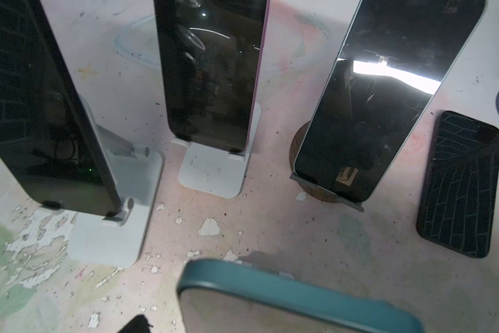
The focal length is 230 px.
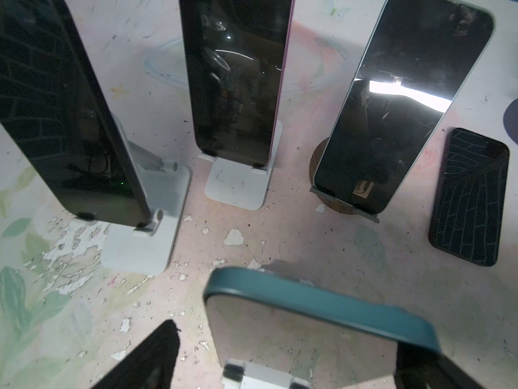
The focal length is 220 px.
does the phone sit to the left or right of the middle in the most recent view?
right
